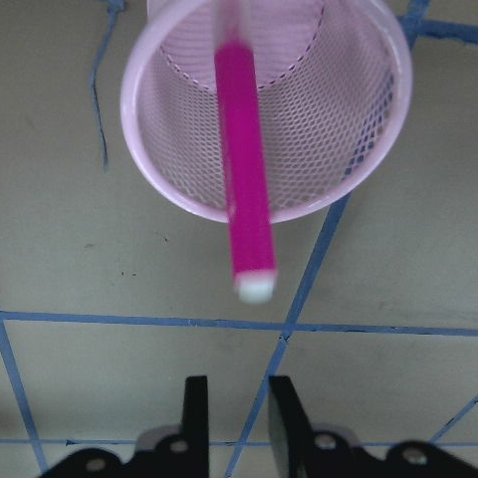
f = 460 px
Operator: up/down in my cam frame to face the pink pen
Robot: up
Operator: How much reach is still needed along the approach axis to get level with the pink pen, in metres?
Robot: approximately 0.015 m
